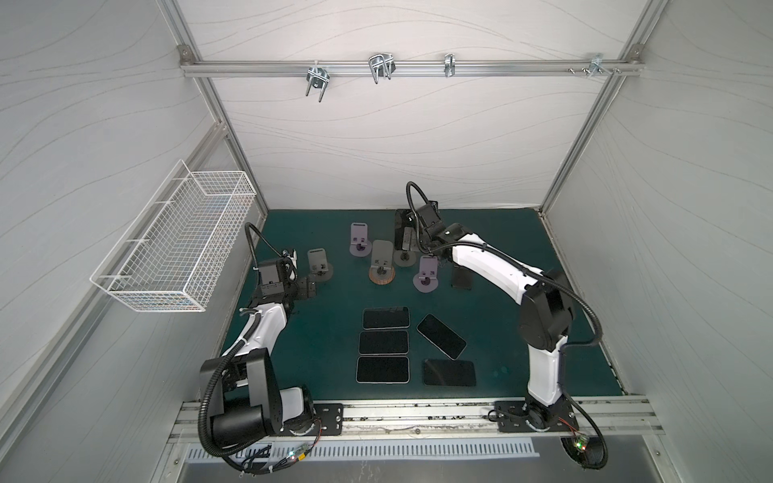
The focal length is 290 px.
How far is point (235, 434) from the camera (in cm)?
41.2
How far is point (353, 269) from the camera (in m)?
1.052
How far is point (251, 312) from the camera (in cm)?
59.9
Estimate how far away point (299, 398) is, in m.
0.648
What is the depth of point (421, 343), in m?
0.882
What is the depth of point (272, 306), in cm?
60.8
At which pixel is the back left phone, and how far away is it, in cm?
(402, 318), 91.9 cm
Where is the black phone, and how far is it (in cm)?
(437, 373), 104.9 cm
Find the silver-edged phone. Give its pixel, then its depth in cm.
(430, 328), 91.0 cm
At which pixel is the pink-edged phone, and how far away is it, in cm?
(396, 342), 89.1 cm
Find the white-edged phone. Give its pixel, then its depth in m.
(388, 370), 0.833 m
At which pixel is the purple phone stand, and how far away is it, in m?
(427, 277), 0.974 m
